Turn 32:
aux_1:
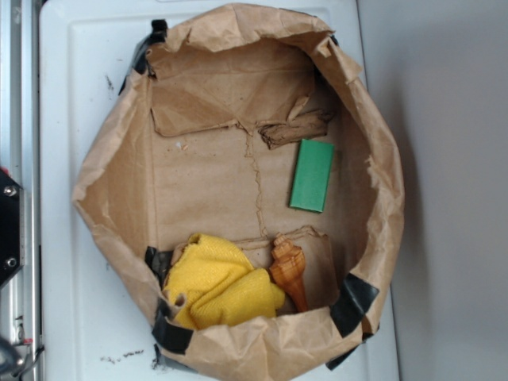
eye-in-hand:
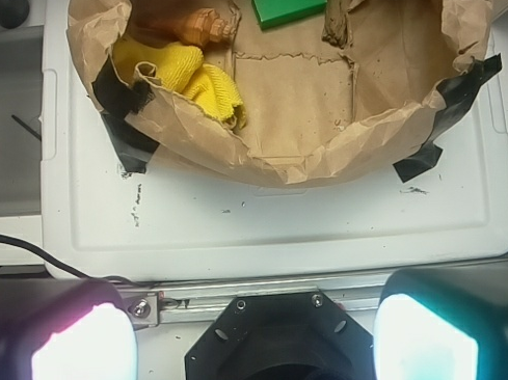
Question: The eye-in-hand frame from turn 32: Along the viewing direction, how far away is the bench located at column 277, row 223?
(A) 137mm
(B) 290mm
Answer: (B) 290mm

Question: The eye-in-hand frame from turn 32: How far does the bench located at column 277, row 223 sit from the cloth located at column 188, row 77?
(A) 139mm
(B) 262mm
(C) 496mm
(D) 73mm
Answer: (A) 139mm

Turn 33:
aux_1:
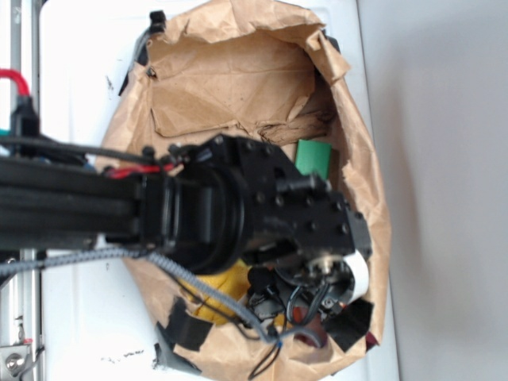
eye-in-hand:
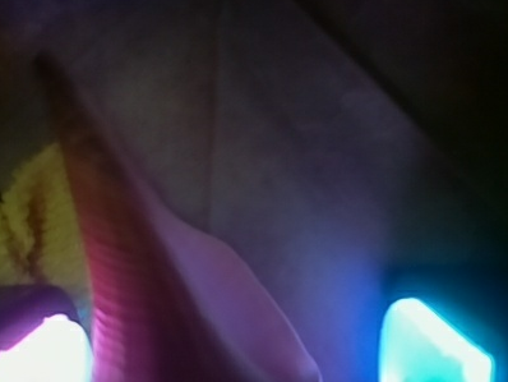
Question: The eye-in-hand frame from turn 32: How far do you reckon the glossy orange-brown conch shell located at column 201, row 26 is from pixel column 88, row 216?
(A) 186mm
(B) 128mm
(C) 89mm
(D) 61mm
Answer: (A) 186mm

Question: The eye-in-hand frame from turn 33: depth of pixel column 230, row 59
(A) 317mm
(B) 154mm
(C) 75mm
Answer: (C) 75mm

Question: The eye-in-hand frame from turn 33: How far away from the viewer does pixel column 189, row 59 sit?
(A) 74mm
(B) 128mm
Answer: (A) 74mm

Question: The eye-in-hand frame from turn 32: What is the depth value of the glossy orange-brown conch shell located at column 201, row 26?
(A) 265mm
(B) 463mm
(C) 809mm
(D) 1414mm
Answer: (A) 265mm

